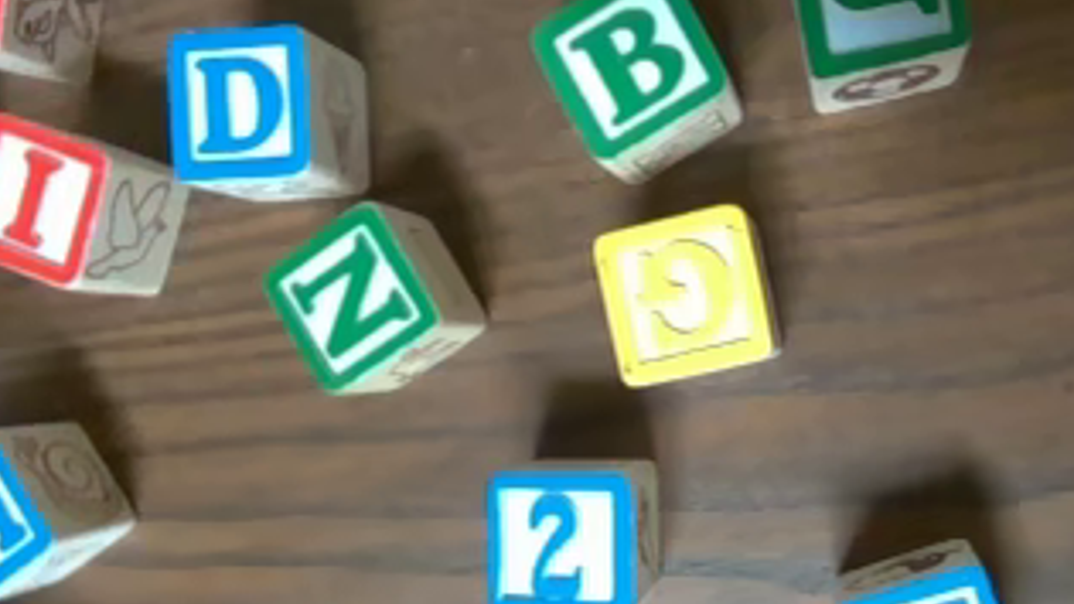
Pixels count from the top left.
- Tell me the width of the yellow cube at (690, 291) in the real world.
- 3.2 cm
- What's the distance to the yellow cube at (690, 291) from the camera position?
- 21.2 cm
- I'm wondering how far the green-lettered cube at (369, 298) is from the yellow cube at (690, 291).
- 6.5 cm
